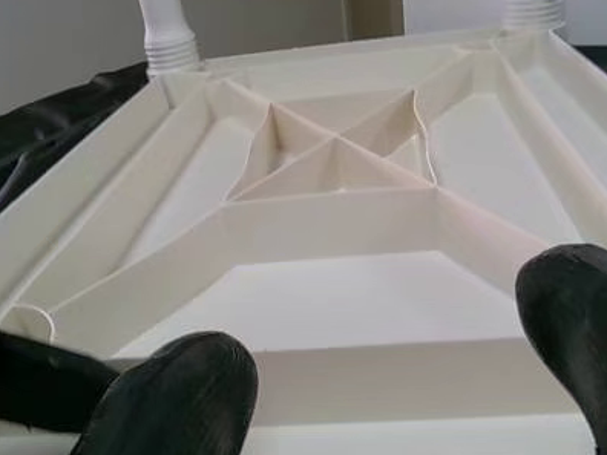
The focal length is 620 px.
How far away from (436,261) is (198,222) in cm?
10.0

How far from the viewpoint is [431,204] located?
25.3 cm

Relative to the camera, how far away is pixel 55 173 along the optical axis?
0.321 m

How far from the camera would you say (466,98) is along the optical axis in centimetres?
45.2

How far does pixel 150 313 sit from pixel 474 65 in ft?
1.053

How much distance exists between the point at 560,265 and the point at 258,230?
186 mm

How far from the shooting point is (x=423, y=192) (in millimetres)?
253

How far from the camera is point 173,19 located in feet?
1.718

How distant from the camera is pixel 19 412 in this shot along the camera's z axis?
16.3cm

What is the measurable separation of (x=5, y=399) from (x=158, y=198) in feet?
0.680

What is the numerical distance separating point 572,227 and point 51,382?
203 mm

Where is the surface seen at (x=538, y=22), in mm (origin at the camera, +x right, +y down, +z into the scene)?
(173, -151, 460)

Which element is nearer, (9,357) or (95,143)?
(9,357)

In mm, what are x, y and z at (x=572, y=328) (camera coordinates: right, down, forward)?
(36, 14, 81)

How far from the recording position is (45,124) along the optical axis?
0.507 metres

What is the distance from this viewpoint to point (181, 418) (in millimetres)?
73

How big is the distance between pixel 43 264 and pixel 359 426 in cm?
15.5

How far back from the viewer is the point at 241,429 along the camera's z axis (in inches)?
3.53

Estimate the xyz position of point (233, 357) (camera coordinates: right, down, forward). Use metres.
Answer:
(-0.010, 0.020, 0.093)
